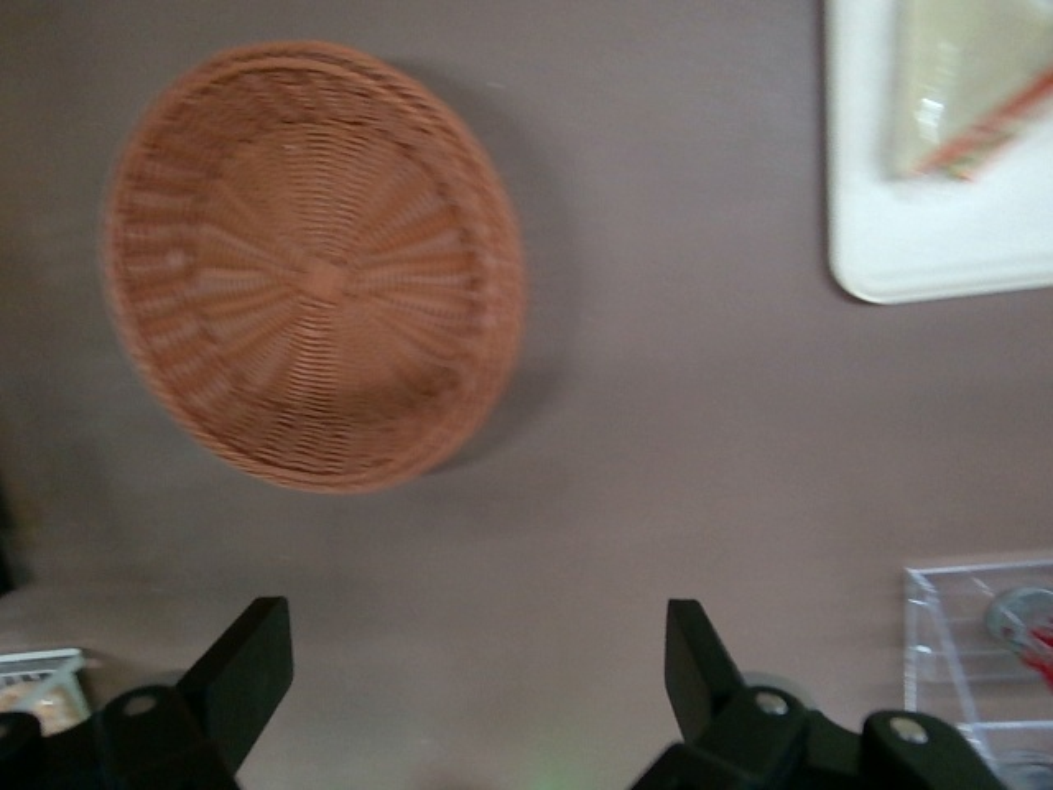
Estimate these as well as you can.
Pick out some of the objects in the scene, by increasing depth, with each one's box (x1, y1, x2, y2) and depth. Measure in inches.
packaged sandwich: [892, 0, 1053, 179], 15.1 in
white tray: [826, 0, 1053, 303], 16.3 in
brown wicker basket: [105, 43, 525, 492], 18.1 in
clear plastic box: [905, 560, 1053, 790], 19.4 in

